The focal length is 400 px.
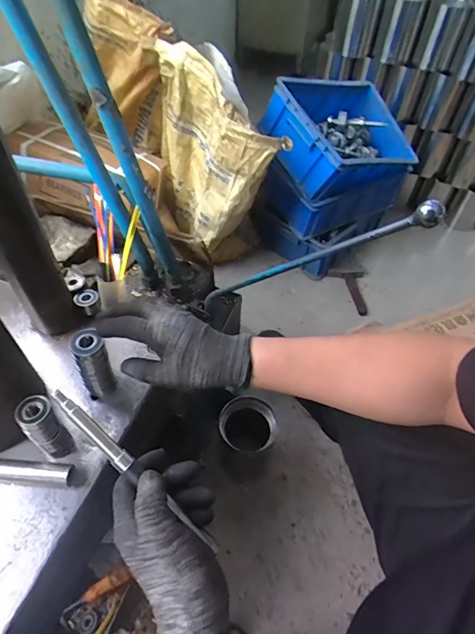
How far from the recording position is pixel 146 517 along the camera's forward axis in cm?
32.2

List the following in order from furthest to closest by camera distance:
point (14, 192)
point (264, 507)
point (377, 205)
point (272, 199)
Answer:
point (377, 205) > point (272, 199) > point (264, 507) > point (14, 192)

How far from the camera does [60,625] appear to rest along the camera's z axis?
704 millimetres

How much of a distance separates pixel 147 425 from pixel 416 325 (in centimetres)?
85.0

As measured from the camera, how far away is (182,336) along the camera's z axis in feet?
1.443

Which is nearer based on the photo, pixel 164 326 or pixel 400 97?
pixel 164 326

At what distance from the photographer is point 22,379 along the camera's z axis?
1.621 feet

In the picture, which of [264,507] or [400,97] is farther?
[400,97]

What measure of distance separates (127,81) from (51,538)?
1.086 metres

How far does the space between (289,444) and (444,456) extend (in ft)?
1.750

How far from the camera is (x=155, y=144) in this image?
123.0 centimetres

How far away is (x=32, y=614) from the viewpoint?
697 mm

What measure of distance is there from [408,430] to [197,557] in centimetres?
28.3

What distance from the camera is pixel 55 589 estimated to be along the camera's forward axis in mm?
731

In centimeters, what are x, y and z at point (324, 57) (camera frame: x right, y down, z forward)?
(31.8, -94.4, 145.1)

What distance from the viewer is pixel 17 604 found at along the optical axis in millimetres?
388

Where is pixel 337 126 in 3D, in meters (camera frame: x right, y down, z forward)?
(0.294, -0.560, 1.174)

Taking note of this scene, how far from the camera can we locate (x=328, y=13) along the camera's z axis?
2034 millimetres

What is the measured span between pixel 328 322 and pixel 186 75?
0.770m

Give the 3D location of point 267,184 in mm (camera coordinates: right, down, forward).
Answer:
(93, -410, 1233)

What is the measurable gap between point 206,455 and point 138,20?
996mm

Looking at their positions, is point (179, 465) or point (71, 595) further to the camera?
point (71, 595)

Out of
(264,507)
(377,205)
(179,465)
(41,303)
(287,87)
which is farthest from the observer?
(377,205)
